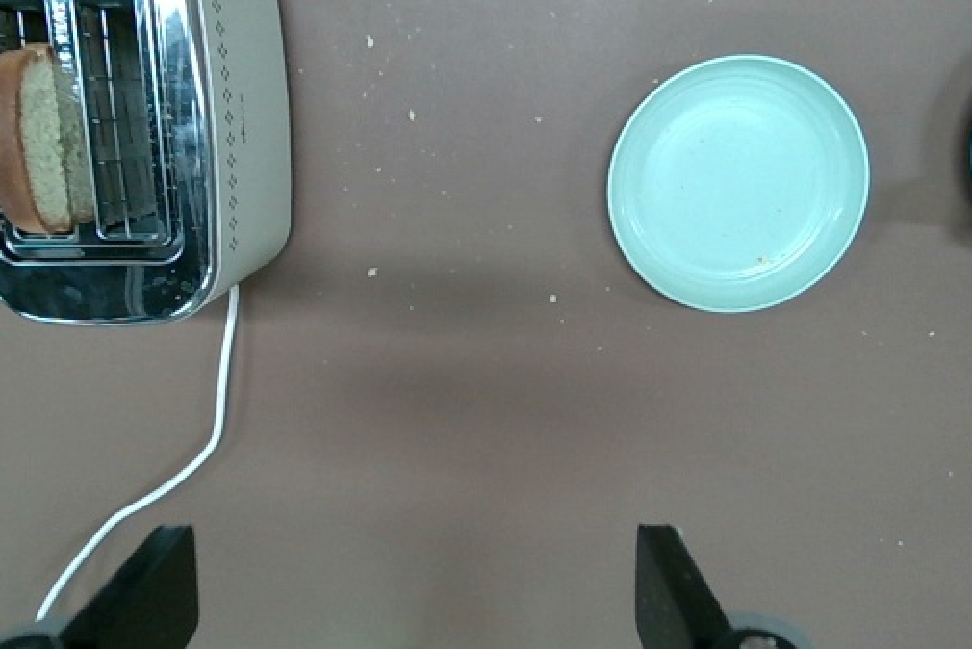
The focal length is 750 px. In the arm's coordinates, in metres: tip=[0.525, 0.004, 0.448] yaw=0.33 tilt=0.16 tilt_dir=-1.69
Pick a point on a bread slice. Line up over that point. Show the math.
Bread slice: at (33, 120)
Where the gripper would land: (493, 204)
Offset right in the picture ≈ -0.238 m
Offset up in the picture ≈ 0.082 m
Picture right, in the arm's axes = (cos(yaw), sin(yaw)) = (cos(0.33), sin(0.33)) = (0.946, 0.324)
Picture up, in the arm's axes = (-sin(yaw), cos(yaw)) = (-0.324, 0.946)
Move = offset right × picture right + offset up × picture up = -0.238 × (0.946, 0.324) + 0.082 × (-0.324, 0.946) = (-0.252, 0.000) m
Target = tip + move = (0.525, 0.004) + (-0.252, 0.000) = (0.273, 0.004) m
Length of the move = √((-0.252)² + 0.000²) = 0.252 m
Lined up before the move (within 0.02 m)? 0.252 ≥ 0.02, so no
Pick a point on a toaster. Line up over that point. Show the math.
Toaster: at (158, 20)
Where the gripper would land: (493, 204)
Offset right in the picture ≈ -0.178 m
Offset up in the picture ≈ 0.134 m
Picture right, in the arm's axes = (cos(yaw), sin(yaw)) = (cos(0.33), sin(0.33)) = (0.946, 0.324)
Picture up, in the arm's axes = (-sin(yaw), cos(yaw)) = (-0.324, 0.946)
Move = offset right × picture right + offset up × picture up = -0.178 × (0.946, 0.324) + 0.134 × (-0.324, 0.946) = (-0.212, 0.069) m
Target = tip + move = (0.525, 0.004) + (-0.212, 0.069) = (0.313, 0.073) m
Length of the move = √((-0.212)² + 0.069²) = 0.223 m
Lined up before the move (within 0.02 m)? 0.223 ≥ 0.02, so no
